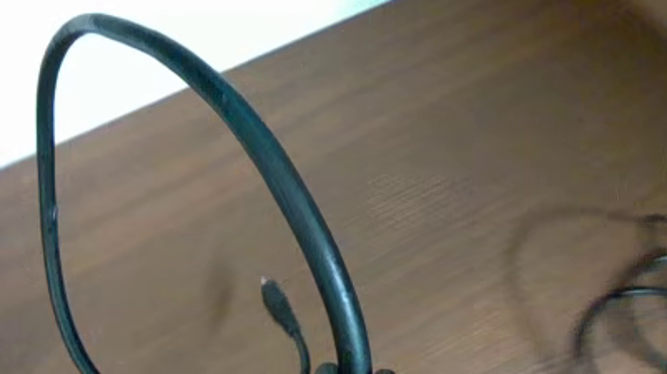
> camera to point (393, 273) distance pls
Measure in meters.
0.442 m
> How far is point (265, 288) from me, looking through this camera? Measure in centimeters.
44.0 cm
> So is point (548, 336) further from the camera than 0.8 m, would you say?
no
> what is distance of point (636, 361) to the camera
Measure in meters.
0.387 m
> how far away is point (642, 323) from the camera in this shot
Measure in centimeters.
40.1 cm
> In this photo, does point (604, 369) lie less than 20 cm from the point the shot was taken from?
no
